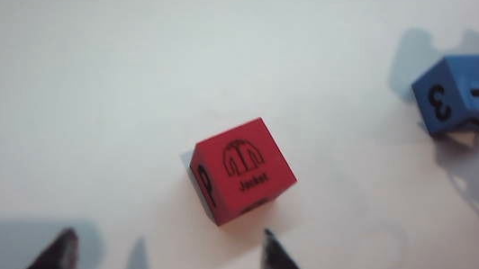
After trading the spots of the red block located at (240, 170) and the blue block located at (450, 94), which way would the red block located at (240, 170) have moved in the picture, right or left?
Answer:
Right.
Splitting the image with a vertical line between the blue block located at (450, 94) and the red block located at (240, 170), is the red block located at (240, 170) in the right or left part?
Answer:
Left.
